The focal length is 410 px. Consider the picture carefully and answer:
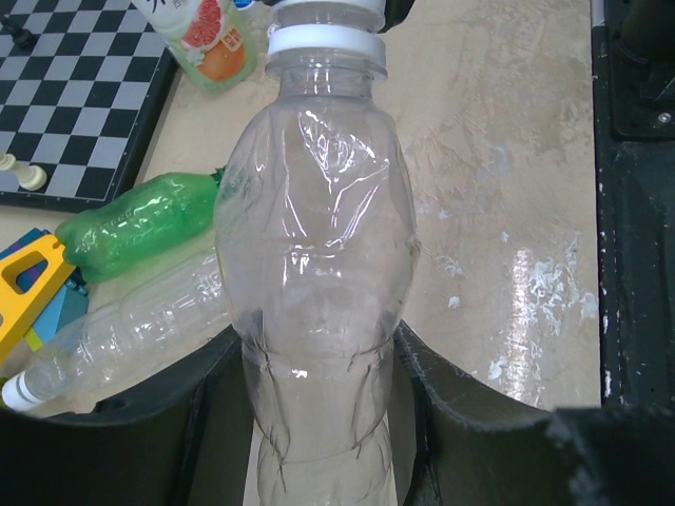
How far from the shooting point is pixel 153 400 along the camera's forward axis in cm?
7.6

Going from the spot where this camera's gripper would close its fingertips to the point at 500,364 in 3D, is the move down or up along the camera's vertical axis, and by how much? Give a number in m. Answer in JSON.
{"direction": "down", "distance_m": 0.057}

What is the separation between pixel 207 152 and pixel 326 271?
0.373 metres

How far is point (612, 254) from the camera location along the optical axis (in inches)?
12.55

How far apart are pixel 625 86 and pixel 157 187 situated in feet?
1.366

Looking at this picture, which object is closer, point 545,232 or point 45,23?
point 545,232

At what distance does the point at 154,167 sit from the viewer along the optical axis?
42.5cm

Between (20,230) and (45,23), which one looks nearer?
(20,230)

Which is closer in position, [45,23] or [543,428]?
[543,428]

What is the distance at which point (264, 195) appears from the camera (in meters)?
0.093

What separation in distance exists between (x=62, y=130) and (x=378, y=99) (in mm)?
337

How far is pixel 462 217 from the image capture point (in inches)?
13.86

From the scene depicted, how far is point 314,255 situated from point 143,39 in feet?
1.639

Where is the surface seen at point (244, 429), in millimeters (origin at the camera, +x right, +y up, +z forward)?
(-28, -49, 116)

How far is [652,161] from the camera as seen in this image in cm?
33.6

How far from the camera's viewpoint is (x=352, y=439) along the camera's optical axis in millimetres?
98

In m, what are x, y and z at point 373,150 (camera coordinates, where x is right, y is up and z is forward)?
(0.007, 0.024, 0.094)

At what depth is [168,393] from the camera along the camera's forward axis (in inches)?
3.14

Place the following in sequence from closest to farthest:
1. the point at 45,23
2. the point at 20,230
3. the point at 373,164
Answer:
1. the point at 373,164
2. the point at 20,230
3. the point at 45,23

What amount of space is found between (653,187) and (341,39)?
13.51 inches

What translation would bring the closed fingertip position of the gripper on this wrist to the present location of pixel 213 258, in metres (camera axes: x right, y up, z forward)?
(-0.091, 0.023, 0.163)

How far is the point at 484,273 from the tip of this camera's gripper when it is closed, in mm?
222

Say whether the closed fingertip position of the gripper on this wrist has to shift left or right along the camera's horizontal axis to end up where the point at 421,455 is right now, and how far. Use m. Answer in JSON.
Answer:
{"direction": "right", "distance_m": 0.023}

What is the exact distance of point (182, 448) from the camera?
7.1cm

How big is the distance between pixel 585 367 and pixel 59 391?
40.2 centimetres

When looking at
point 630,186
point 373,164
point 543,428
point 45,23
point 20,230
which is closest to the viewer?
point 543,428

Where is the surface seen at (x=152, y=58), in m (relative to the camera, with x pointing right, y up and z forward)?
(-0.212, 0.219, 0.450)
